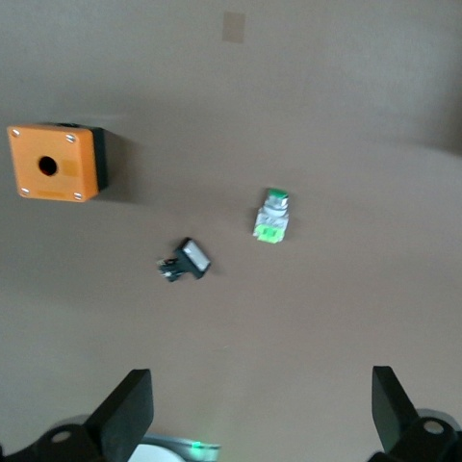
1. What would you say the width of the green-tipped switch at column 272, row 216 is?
~39 millimeters
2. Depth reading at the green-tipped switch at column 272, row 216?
~467 millimeters
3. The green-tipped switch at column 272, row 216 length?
~69 millimeters
